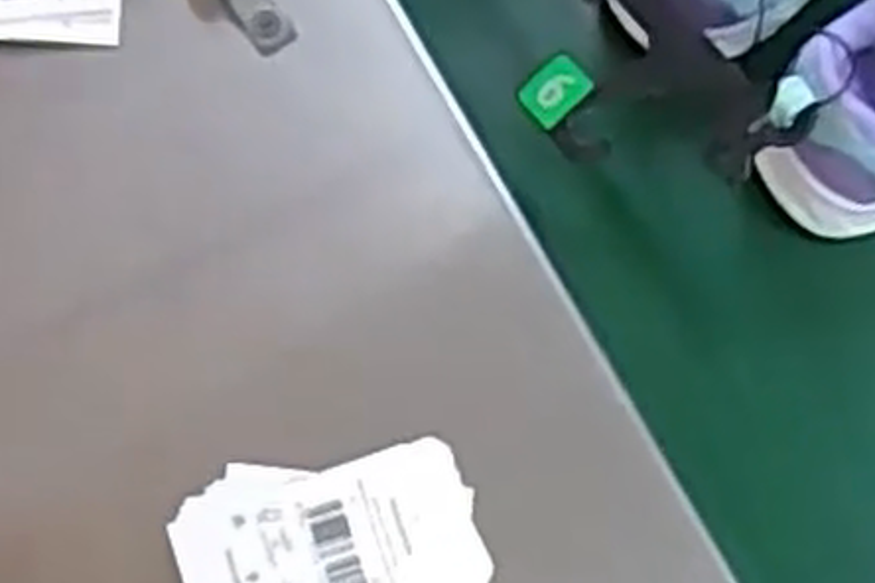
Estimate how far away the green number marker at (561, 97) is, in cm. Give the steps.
Opposite edges: (581, 64), (529, 116)
Real size across the line of sight ≈ 2.5 cm
Size in pixels = √((581 − 529)² + (116 − 64)²) = 74 px
Focal length ≈ 1530 px
Depth = focal length × real size ÷ size in pixels = 1530 × 2.5 ÷ 74 = 51.7 cm
